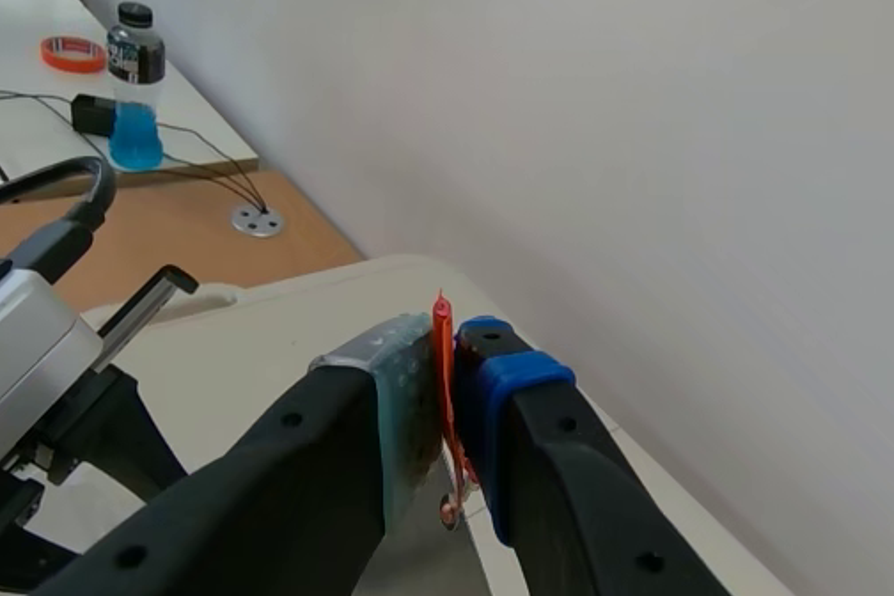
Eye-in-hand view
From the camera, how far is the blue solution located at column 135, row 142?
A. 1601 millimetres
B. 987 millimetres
B
